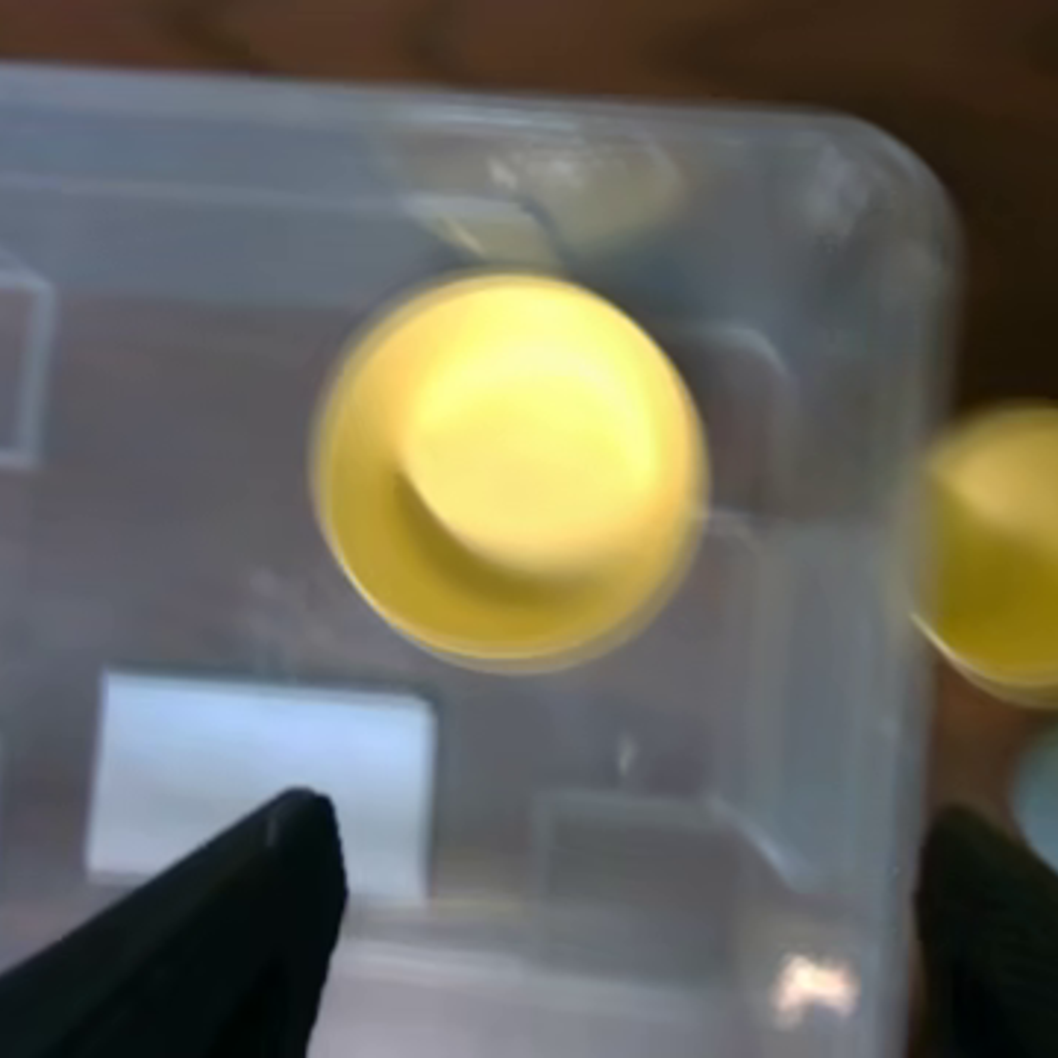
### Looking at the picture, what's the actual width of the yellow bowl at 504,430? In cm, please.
13

